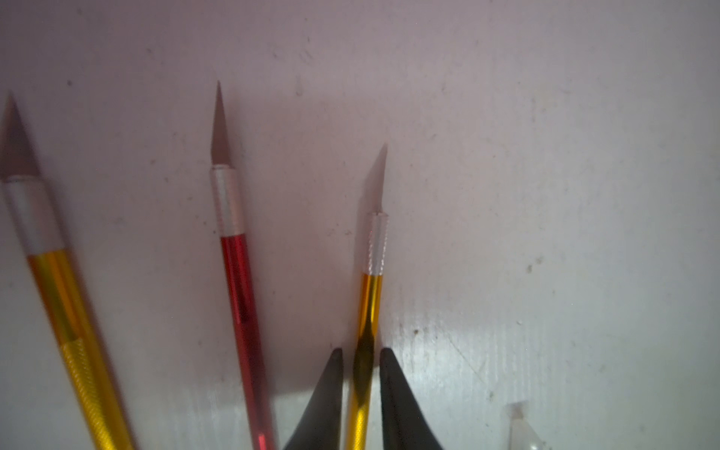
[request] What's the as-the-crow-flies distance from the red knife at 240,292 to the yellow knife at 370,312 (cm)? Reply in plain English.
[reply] In the real scene, the red knife at 240,292 and the yellow knife at 370,312 are separated by 4.6 centimeters, point to point.
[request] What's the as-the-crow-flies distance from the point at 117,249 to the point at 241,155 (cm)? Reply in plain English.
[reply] In the real scene, the point at 117,249 and the point at 241,155 are separated by 4.9 centimeters, point to point.
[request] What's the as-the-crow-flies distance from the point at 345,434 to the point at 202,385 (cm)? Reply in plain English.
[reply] In the real scene, the point at 345,434 and the point at 202,385 are separated by 5.7 centimeters, point to point.
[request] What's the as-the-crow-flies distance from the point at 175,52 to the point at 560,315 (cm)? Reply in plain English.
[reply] In the real scene, the point at 175,52 and the point at 560,315 are separated by 17.0 centimeters, point to point.
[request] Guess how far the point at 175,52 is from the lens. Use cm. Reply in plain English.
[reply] The distance between the camera and the point at 175,52 comes out to 7.7 centimeters.
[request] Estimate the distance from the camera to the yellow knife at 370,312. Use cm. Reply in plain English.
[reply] The distance between the camera and the yellow knife at 370,312 comes out to 9.3 centimeters.
